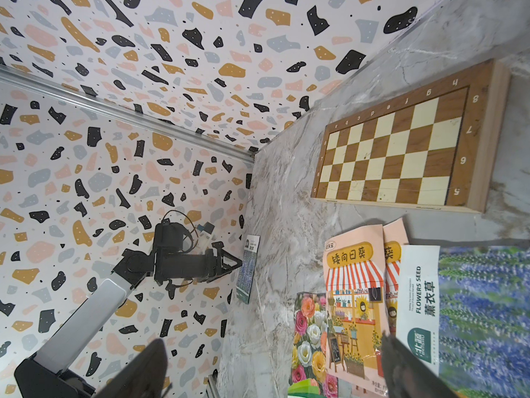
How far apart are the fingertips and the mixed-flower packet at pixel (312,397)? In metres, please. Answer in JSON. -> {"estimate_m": 0.332}
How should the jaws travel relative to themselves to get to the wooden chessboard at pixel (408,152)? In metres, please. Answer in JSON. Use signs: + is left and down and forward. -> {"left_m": -0.140, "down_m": -0.024, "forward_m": 0.196}
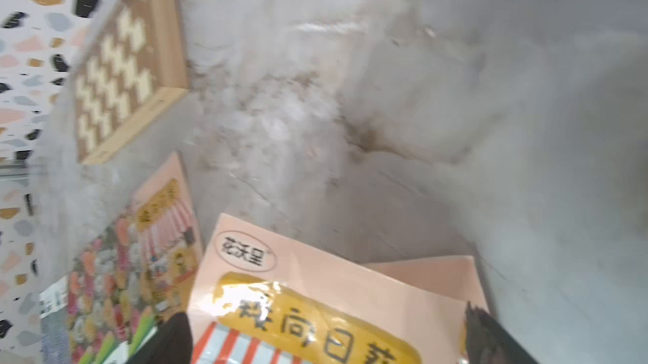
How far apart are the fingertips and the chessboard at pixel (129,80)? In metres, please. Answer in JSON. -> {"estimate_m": 0.328}
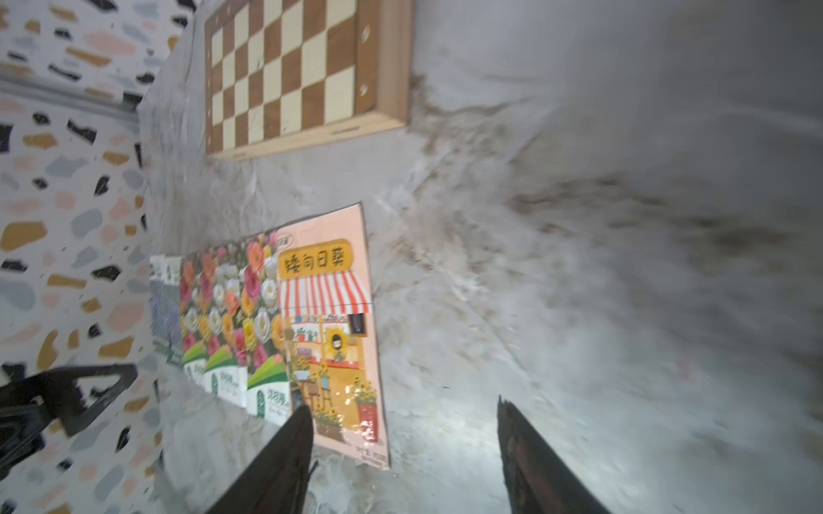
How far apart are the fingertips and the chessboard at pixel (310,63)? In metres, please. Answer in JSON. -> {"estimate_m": 0.196}
